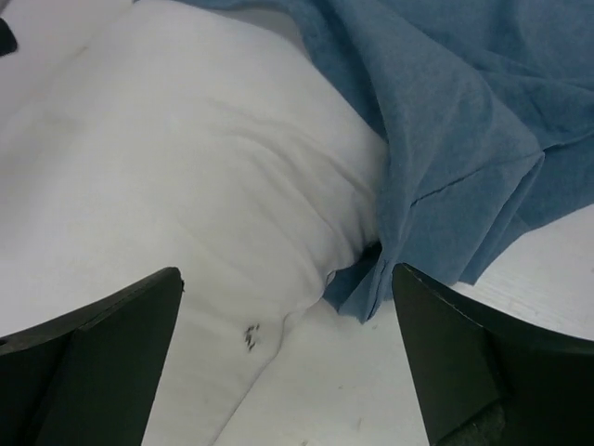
Along the gripper's pointing direction, would the blue cloth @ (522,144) lie beyond a 170 mm advance?
nope

Relative to where the hand is now, is the blue cloth left or right?
right

